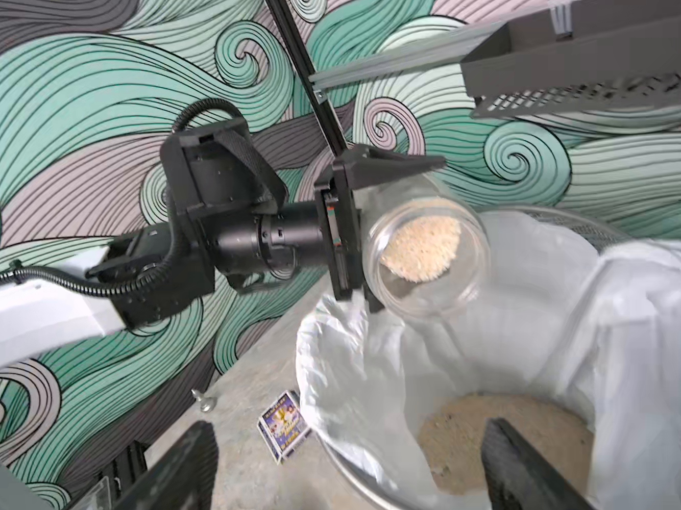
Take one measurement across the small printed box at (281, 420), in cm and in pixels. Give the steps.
Real size ≈ 8.7 cm
Edge pixels: (273, 404), (296, 447)
Size in pixels = √((296 - 273)² + (447 - 404)²) = 49 px
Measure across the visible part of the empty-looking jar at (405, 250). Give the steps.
Real size ≈ 7.7 cm
Edge pixels: (363, 260), (484, 232)
Size in pixels = √((484 - 363)² + (260 - 232)²) = 124 px
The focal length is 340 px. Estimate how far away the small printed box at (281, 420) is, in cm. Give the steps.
Depth = focal length · real size / size in pixels = 340 · 8.7 / 49 = 60.4 cm
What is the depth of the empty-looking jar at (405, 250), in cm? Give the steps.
Depth = focal length · real size / size in pixels = 340 · 7.7 / 124 = 21.1 cm
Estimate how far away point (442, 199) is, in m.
0.218
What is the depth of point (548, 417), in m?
0.418
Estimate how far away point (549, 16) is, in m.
0.392
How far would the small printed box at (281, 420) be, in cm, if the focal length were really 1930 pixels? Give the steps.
Depth = focal length · real size / size in pixels = 1930 · 8.7 / 49 = 342.7 cm
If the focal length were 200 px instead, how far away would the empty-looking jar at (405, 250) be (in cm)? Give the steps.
Depth = focal length · real size / size in pixels = 200 · 7.7 / 124 = 12.4 cm
